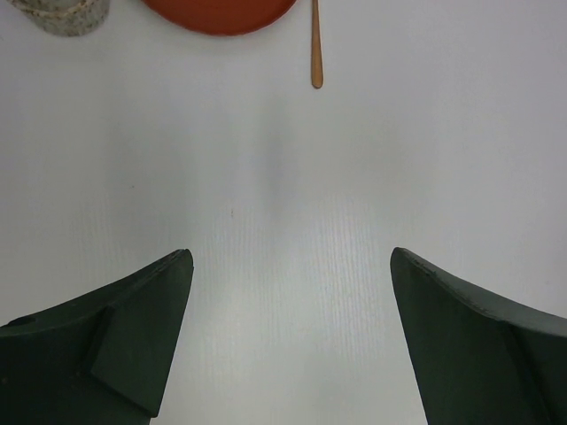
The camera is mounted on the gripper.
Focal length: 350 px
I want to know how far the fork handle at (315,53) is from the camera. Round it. 0.33m
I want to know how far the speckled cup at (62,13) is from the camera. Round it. 0.25m
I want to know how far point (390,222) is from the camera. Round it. 0.35m
